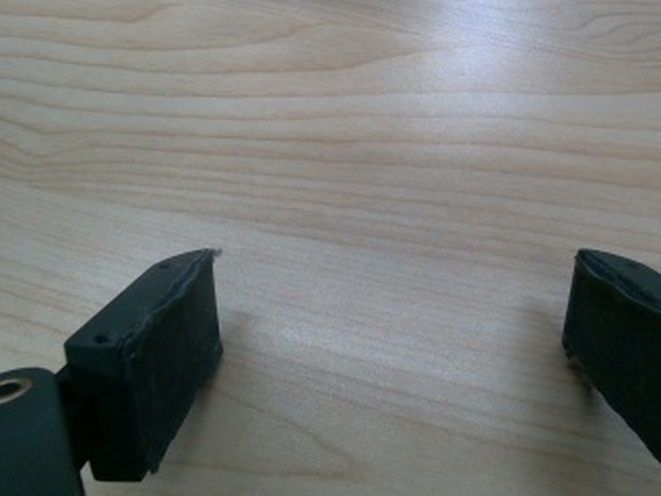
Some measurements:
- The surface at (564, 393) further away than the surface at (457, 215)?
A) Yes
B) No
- B) No
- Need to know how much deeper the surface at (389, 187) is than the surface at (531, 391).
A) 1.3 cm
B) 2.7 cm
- B) 2.7 cm
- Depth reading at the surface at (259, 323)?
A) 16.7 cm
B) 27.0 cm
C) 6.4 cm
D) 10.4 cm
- D) 10.4 cm
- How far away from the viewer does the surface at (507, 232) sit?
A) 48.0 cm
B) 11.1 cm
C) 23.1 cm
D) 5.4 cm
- B) 11.1 cm
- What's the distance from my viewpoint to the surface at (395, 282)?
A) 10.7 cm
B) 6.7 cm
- A) 10.7 cm
